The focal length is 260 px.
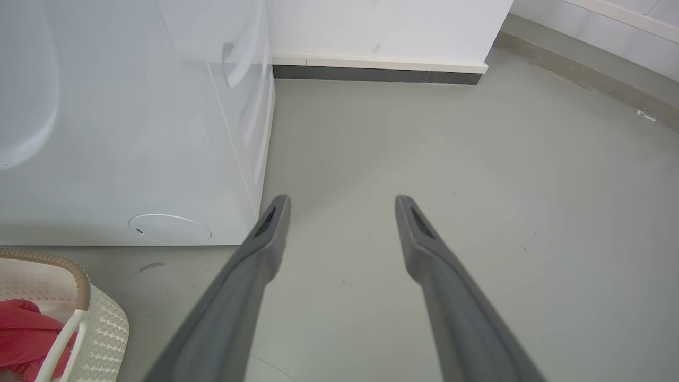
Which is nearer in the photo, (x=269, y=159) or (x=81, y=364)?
(x=81, y=364)

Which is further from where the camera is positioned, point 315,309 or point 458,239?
point 458,239

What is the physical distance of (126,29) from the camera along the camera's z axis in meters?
0.172

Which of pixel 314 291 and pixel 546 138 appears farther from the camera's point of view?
pixel 546 138

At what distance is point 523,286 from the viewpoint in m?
0.477

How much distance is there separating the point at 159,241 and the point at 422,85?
84.4cm

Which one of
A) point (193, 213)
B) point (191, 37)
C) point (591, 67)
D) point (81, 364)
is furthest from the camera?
point (591, 67)

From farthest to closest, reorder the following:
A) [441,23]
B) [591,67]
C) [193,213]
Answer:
[591,67], [441,23], [193,213]

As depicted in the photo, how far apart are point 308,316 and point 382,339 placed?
124 mm

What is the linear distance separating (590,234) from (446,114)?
459 mm

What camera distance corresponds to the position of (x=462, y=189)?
612mm

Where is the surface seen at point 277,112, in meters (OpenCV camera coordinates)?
(-0.173, -0.213, 0.739)

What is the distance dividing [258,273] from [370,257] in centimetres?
43.9

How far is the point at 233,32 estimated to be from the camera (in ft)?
1.117

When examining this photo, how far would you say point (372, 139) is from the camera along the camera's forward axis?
0.695 metres

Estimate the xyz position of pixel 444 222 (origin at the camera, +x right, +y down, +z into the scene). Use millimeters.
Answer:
(224, 72, 553)

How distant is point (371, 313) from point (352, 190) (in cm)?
25.8

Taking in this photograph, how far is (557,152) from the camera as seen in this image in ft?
2.349

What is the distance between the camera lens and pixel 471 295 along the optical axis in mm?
67

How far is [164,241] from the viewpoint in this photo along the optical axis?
0.428m

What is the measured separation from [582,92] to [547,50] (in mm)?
222

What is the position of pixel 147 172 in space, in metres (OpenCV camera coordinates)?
(-0.214, -0.017, 0.289)

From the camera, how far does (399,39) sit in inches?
30.27
